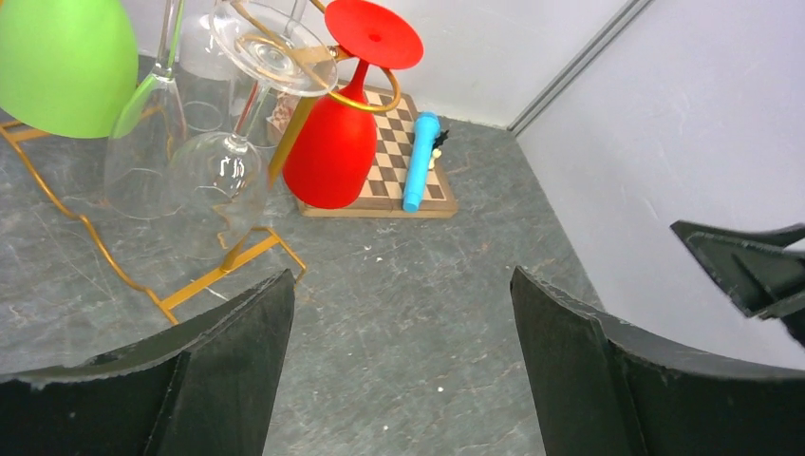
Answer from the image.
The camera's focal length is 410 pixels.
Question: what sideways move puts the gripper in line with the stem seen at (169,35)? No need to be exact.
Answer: I'd say 145mm to the left.

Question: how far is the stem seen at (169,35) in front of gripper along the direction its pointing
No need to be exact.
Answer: Around 172mm forward.

